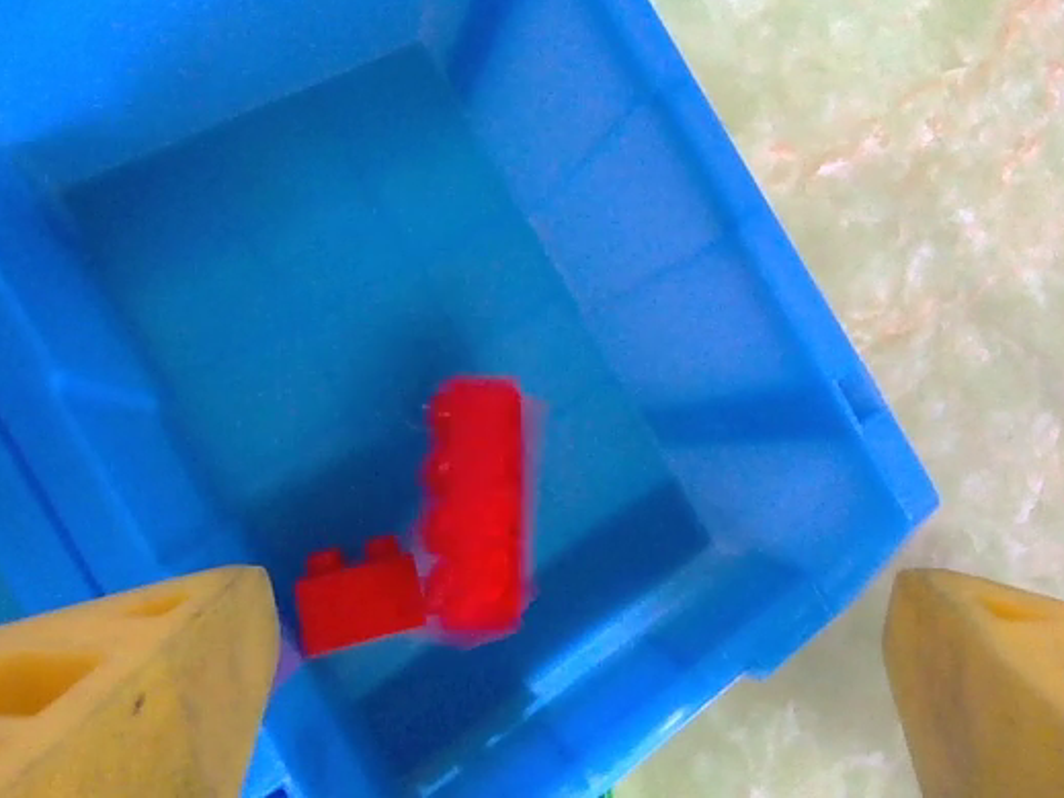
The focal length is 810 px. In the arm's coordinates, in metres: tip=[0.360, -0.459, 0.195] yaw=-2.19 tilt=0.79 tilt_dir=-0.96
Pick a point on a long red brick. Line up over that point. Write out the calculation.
Long red brick: at (472, 509)
Spot straight below the gripper: (427, 517)
Offset right in the picture ≈ 0.012 m
Offset up in the picture ≈ 0.002 m
Picture right, in the arm's axes = (cos(yaw), sin(yaw)) = (cos(-2.19), sin(-2.19)) = (-0.580, -0.814)
Picture up, in the arm's axes = (-sin(yaw), cos(yaw)) = (0.814, -0.580)
Move = offset right × picture right + offset up × picture up = 0.012 × (-0.580, -0.814) + 0.002 × (0.814, -0.580) = (-0.005, -0.011) m
New position = tip + move = (0.360, -0.459) + (-0.005, -0.011) = (0.355, -0.470) m
Distance to move = √((-0.005)² + (-0.011)²) = 0.012 m
Lined up already (within 0.02 m)? 0.012 < 0.02, so yes
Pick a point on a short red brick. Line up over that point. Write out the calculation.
Short red brick: at (349, 593)
Spot straight below the gripper: (427, 517)
Offset right in the picture ≈ -0.019 m
Offset up in the picture ≈ -0.021 m
Picture right, in the arm's axes = (cos(yaw), sin(yaw)) = (cos(-2.19), sin(-2.19)) = (-0.580, -0.814)
Picture up, in the arm's axes = (-sin(yaw), cos(yaw)) = (0.814, -0.580)
Move = offset right × picture right + offset up × picture up = -0.019 × (-0.580, -0.814) + (-0.021) × (0.814, -0.580) = (-0.006, 0.028) m
New position = tip + move = (0.360, -0.459) + (-0.006, 0.028) = (0.354, -0.431) m
Distance to move = √((-0.006)² + 0.028²) = 0.029 m
Lined up already (within 0.02 m)? 0.029 ≥ 0.02, so no
